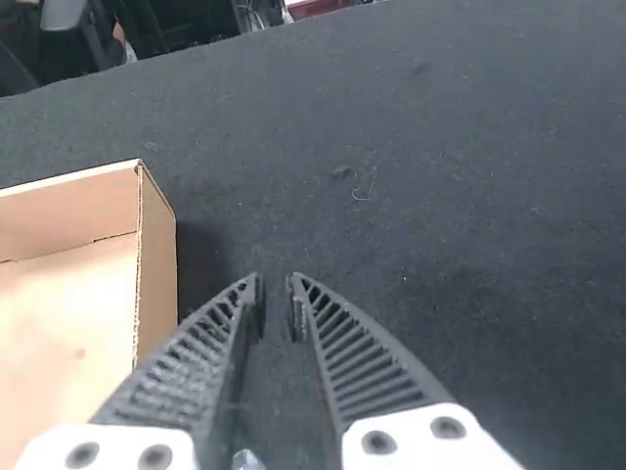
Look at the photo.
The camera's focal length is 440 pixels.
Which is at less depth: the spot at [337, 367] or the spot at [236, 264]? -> the spot at [337, 367]
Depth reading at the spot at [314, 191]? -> 27.0 centimetres
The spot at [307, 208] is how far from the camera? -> 26.4 centimetres
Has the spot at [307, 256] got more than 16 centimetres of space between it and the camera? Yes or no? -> yes
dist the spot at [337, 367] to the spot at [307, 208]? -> 17.2 centimetres
